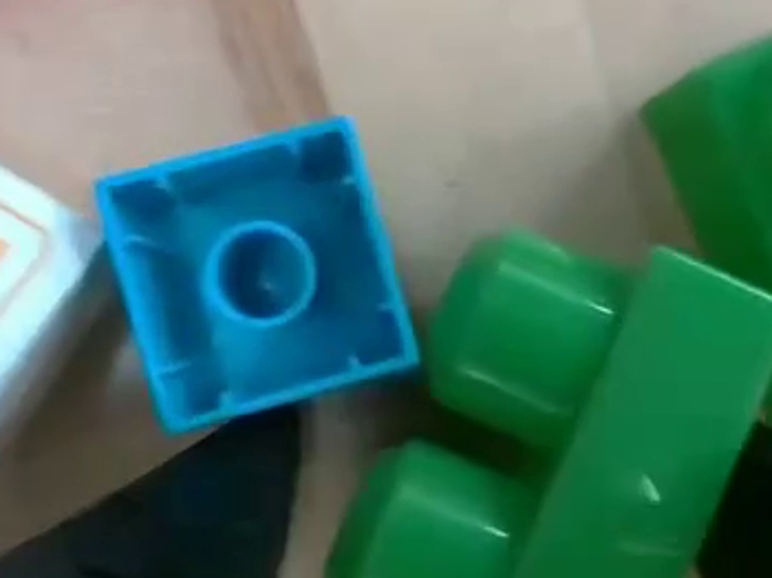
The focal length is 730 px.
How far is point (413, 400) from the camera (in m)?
0.120
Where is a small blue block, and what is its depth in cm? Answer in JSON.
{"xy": [245, 237], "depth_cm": 9.3}
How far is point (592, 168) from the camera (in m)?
0.123
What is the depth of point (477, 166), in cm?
12.0
